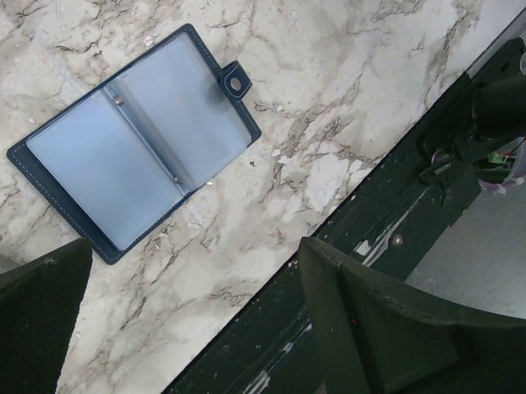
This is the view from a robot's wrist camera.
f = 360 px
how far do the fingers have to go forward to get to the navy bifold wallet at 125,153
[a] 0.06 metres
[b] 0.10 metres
b
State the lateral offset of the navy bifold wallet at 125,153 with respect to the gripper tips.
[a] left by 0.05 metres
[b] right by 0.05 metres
a
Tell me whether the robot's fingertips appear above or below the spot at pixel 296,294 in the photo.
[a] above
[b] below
a
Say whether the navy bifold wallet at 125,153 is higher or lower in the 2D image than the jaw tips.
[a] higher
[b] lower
a
